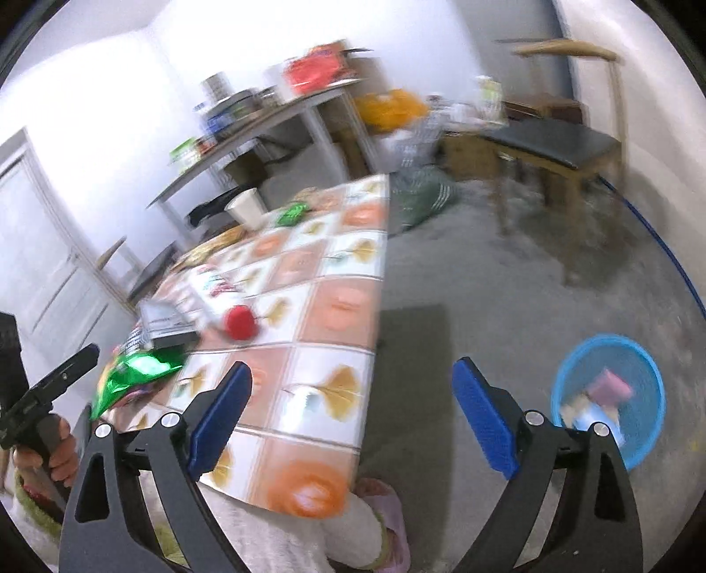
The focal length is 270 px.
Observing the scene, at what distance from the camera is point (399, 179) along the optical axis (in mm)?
1254

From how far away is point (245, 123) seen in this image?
0.843m

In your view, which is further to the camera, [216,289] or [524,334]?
[524,334]

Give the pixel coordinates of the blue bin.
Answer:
(608, 397)

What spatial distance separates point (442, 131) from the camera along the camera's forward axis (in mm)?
1210

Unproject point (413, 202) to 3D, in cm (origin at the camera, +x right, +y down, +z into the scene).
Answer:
(29.1, -41.5, 118.6)

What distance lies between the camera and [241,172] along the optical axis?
1.901 meters

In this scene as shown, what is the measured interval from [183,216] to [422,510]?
218.0 cm

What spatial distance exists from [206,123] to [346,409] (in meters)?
1.305

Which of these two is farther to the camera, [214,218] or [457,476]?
[214,218]

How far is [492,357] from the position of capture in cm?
65.3

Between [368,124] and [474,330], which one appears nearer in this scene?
[474,330]

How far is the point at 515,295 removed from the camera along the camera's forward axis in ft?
2.465

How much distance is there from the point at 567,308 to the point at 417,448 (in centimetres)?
59.4

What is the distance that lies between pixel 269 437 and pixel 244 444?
30mm

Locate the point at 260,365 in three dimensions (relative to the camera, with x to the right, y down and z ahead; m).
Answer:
(-0.097, 0.078, 0.273)

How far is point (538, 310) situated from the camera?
67.4 centimetres

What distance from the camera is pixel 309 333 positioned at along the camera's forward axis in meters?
0.282
